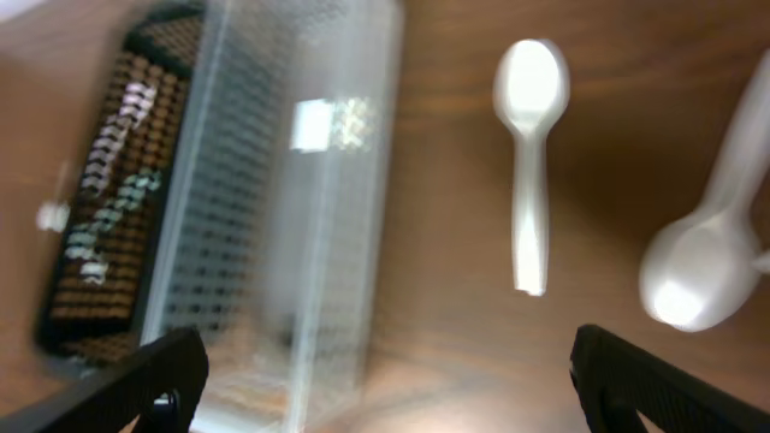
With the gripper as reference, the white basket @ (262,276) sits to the left.
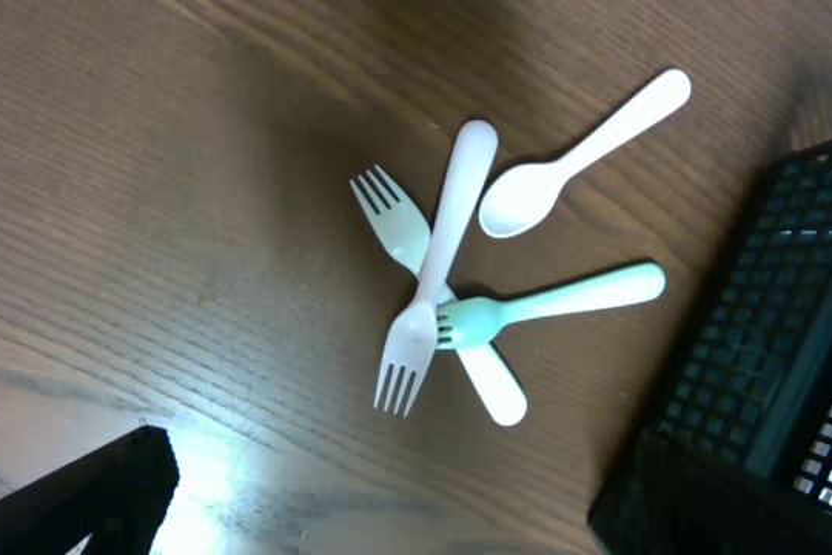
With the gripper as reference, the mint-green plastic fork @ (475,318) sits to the right.
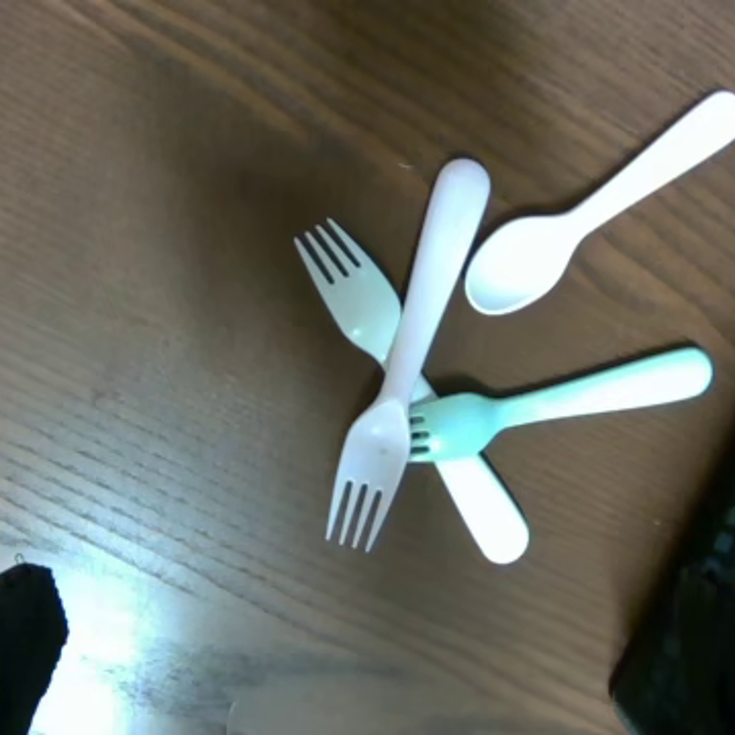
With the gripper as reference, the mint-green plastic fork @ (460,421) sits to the right.
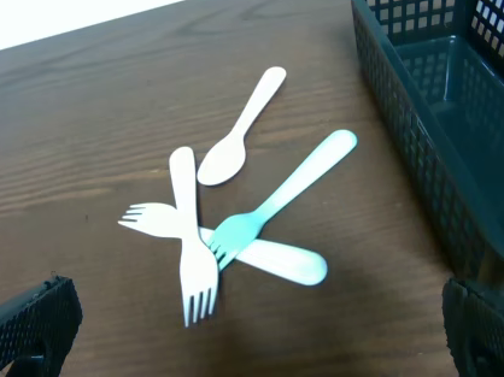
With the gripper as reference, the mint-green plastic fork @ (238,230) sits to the left.
